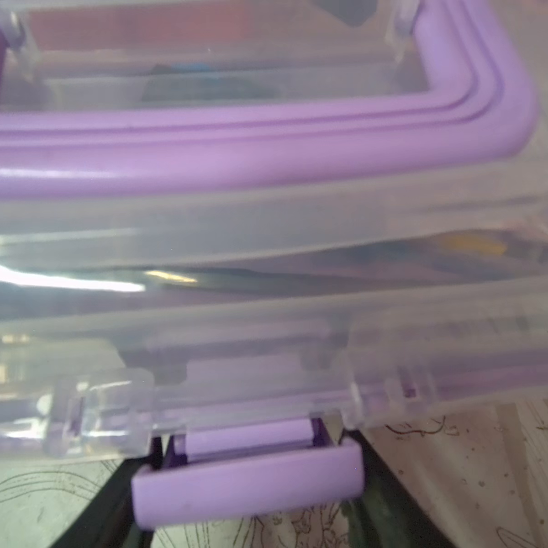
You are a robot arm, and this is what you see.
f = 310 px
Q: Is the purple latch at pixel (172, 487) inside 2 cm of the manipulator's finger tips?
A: no
